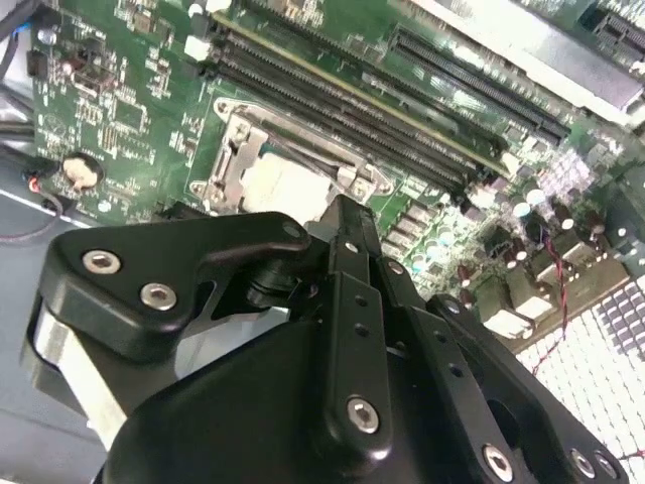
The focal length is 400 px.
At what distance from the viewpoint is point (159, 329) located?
66 mm

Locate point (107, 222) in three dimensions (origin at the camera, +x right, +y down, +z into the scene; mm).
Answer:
(-145, -12, 268)

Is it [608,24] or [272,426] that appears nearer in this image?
[272,426]

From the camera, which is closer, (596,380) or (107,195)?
(596,380)

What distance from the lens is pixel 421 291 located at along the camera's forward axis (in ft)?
0.876

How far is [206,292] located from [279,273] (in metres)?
0.021

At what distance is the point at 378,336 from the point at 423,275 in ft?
0.605

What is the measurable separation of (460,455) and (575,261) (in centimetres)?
19.1

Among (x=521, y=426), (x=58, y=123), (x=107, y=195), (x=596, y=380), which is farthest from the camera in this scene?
(x=107, y=195)

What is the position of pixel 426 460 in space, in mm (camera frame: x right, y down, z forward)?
(18, 38, 68)

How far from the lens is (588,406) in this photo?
0.602 ft

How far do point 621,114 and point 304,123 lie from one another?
0.428ft

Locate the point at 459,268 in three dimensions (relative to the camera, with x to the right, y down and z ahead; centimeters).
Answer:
(8.6, 1.8, 24.8)

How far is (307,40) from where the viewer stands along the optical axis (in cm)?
16.8

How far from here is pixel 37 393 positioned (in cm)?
18.9

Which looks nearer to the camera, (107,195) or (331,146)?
(331,146)

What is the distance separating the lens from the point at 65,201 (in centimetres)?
25.9

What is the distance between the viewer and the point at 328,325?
0.082m

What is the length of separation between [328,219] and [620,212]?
16.4 centimetres

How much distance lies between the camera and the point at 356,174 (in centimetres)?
21.3

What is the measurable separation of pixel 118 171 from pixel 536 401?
0.787ft

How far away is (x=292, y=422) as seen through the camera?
0.211 feet

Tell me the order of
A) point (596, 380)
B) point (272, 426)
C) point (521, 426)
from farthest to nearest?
point (596, 380) > point (521, 426) > point (272, 426)
